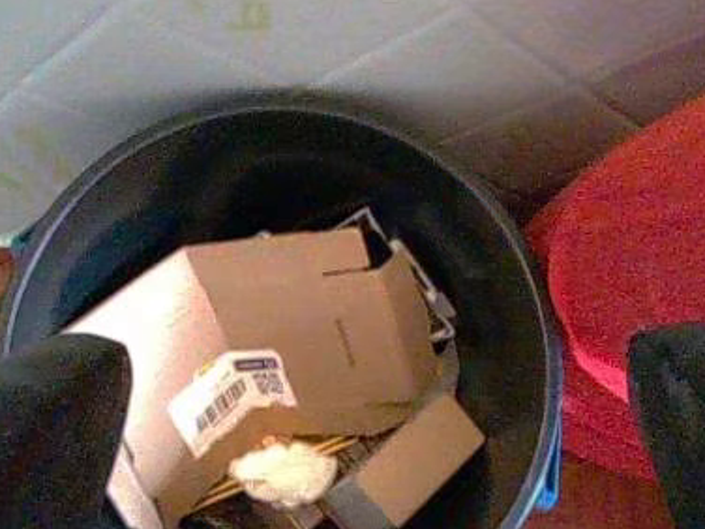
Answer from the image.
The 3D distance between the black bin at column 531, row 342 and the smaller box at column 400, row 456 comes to 11.3 centimeters.
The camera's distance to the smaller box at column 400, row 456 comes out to 45.3 centimeters.
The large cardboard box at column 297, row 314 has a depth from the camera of 49.8 centimeters.
